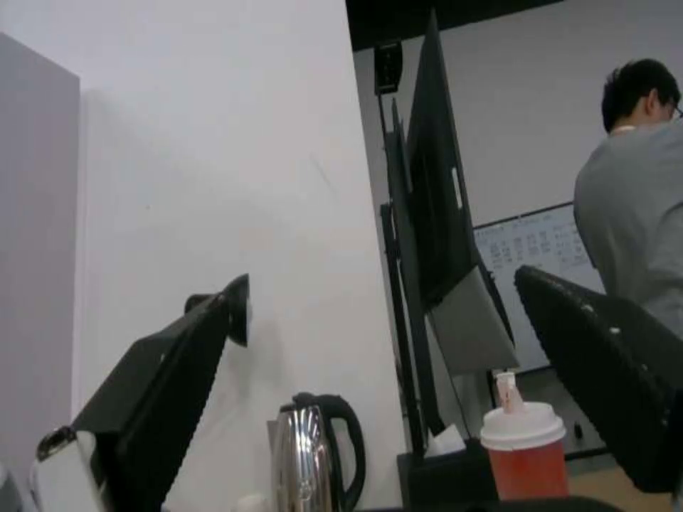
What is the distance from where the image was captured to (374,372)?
2.819 feet

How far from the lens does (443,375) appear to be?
287.2cm

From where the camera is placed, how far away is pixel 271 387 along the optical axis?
34.39 inches

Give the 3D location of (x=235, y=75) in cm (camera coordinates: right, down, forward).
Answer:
(-32.0, -41.6, 103.0)

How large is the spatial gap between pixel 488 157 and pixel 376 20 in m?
1.490

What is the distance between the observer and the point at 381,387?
0.851 metres

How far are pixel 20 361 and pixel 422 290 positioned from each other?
1.055m

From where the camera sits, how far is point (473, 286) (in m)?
1.735

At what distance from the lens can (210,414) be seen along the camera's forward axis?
2.848ft

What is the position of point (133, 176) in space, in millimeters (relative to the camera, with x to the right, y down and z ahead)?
(-608, -183, 1000)

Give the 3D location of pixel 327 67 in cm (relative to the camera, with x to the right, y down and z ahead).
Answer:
(-4.2, -42.3, 101.1)

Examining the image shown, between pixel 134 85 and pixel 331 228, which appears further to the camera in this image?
pixel 134 85

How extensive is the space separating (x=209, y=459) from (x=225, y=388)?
5.22 inches

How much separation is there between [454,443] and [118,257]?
3.116ft

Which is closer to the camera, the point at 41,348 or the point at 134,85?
the point at 41,348

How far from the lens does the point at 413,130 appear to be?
1130mm

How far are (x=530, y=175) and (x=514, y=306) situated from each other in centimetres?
101.9

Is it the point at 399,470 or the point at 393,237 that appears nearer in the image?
the point at 399,470

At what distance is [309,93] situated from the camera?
100.2cm

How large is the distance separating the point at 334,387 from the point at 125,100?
899 millimetres

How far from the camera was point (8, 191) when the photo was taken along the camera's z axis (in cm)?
81.4

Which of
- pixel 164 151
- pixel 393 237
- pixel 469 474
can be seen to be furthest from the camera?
pixel 393 237

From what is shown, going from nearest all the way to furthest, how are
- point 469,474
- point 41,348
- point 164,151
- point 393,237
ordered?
point 469,474 → point 41,348 → point 164,151 → point 393,237
